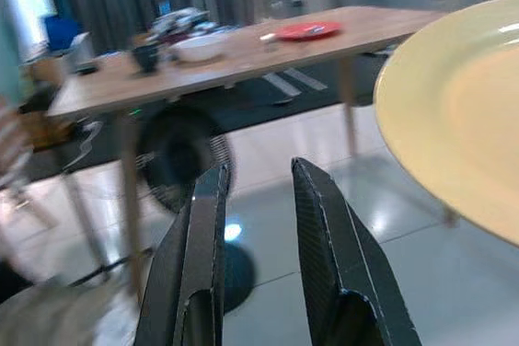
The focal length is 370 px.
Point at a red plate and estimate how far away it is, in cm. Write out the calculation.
Location: (305, 30)
Opposite edges: (275, 33), (339, 29)
Size in the image = √((339 - 275)² + (33 - 29)²) = 64 px
Physical size ≈ 18.5 cm
Depth = focal length × physical size / size in the image = 370 × 18.5 / 64 = 107.0 cm
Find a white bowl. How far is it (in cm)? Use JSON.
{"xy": [199, 49], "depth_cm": 94.1}
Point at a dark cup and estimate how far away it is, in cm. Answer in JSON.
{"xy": [145, 55], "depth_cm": 93.3}
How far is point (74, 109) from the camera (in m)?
0.806
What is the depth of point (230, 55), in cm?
99.7
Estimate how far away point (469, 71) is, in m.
0.212
